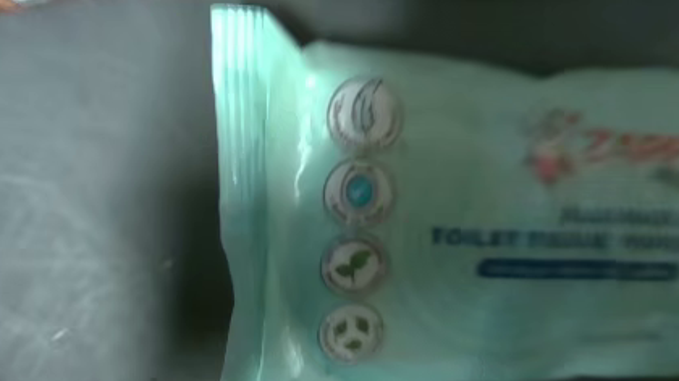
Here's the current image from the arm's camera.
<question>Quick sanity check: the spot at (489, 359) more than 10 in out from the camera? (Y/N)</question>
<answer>N</answer>
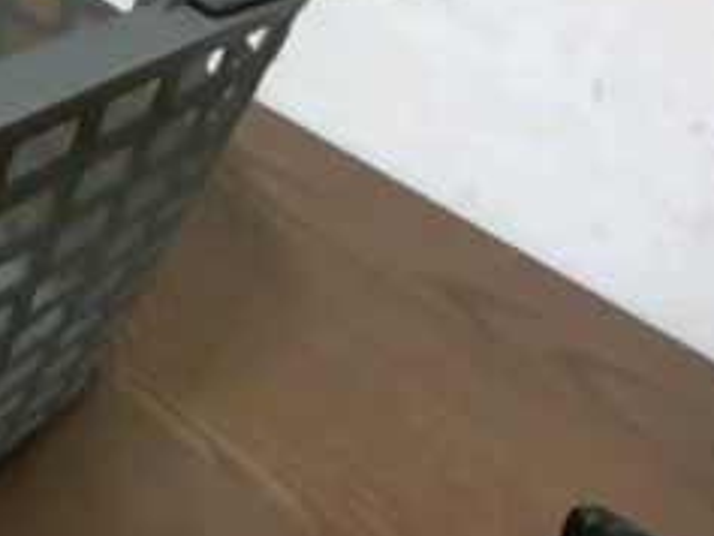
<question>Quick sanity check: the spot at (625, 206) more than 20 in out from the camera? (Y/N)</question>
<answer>Y</answer>
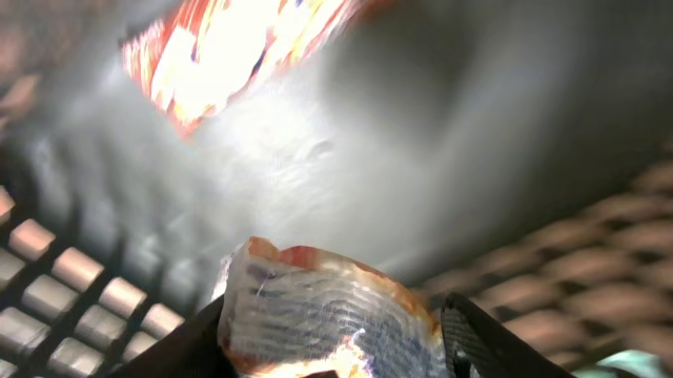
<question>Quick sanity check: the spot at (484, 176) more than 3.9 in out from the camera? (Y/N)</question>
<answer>Y</answer>
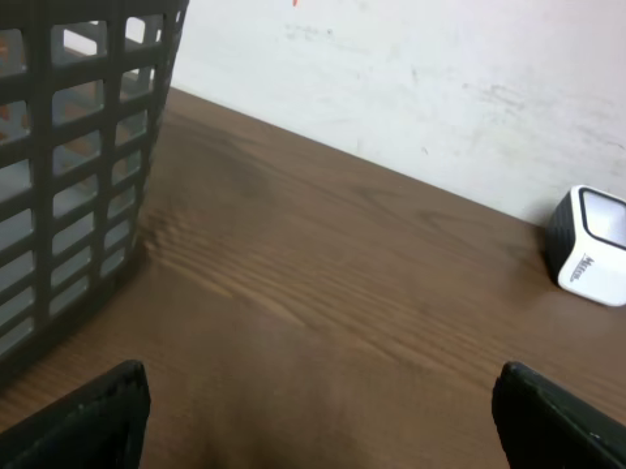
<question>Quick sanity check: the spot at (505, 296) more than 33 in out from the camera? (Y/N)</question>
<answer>N</answer>
